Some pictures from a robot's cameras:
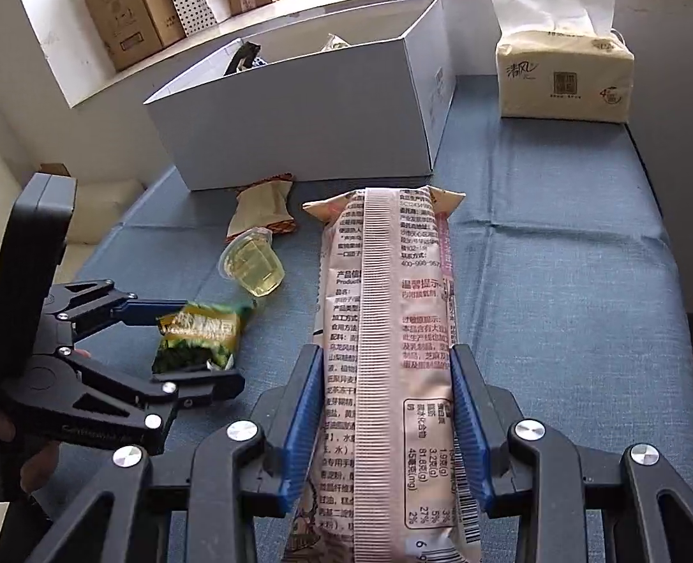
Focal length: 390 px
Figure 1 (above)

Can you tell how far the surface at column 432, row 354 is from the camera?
~110 millimetres
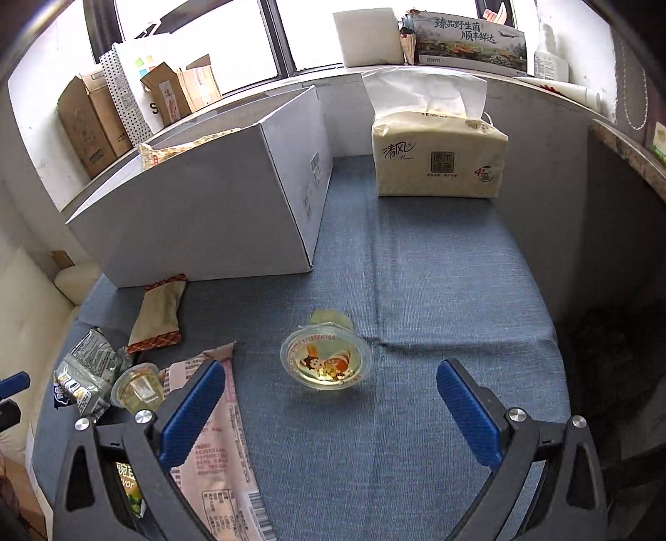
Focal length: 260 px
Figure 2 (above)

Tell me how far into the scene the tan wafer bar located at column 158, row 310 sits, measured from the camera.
~190 millimetres
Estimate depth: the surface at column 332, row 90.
~265 millimetres
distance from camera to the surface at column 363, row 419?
~125 millimetres
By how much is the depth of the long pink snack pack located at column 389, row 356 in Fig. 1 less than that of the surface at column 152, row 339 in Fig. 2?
66 millimetres
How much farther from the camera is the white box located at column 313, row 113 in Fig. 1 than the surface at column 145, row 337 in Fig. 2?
125 millimetres
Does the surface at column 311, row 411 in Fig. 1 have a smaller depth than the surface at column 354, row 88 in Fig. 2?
yes
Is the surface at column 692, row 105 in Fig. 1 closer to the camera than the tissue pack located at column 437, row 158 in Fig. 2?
no
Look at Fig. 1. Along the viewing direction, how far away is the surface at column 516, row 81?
~308 millimetres
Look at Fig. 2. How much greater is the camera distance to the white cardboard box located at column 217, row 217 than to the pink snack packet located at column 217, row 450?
~55 millimetres
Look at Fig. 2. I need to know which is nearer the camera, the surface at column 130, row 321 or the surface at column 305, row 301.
the surface at column 305, row 301
